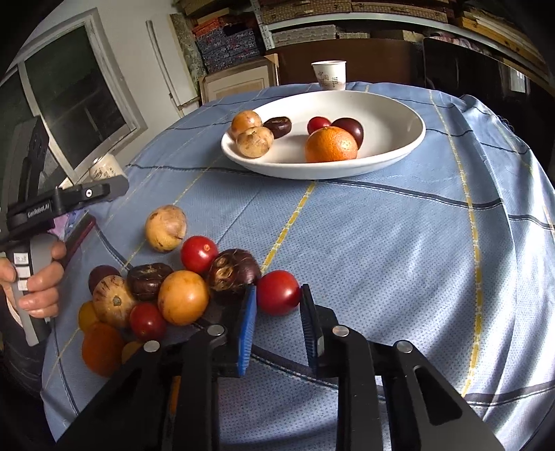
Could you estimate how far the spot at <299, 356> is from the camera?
11 cm
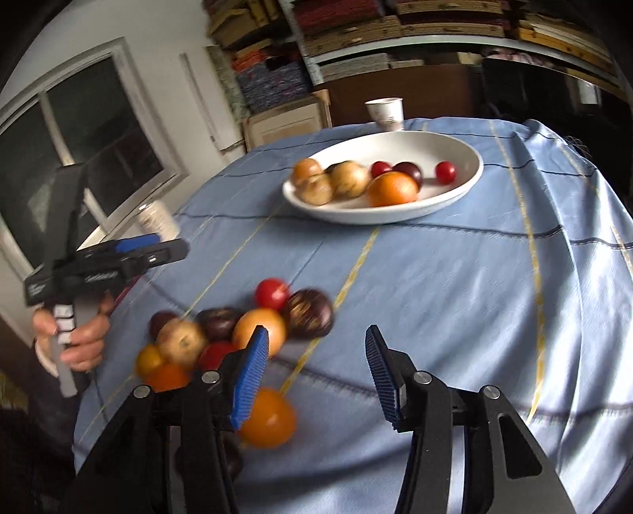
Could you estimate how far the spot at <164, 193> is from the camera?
119 cm
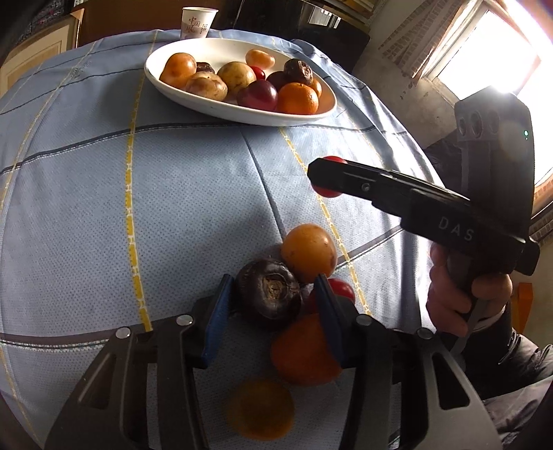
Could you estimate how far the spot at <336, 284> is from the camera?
13 cm
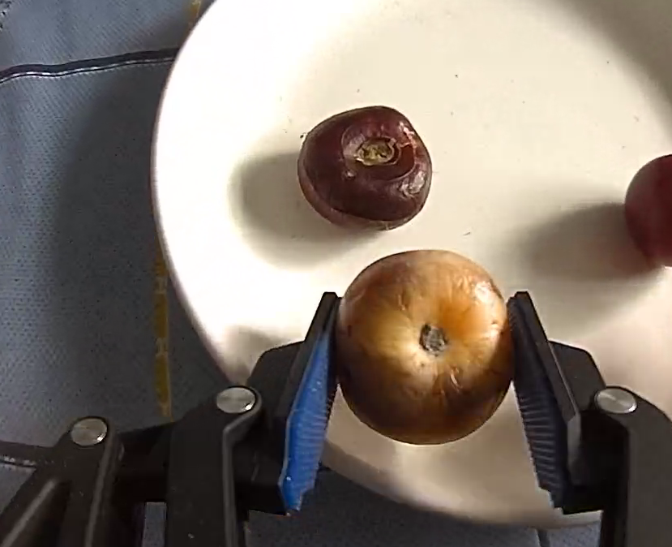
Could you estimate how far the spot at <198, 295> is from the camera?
13 cm
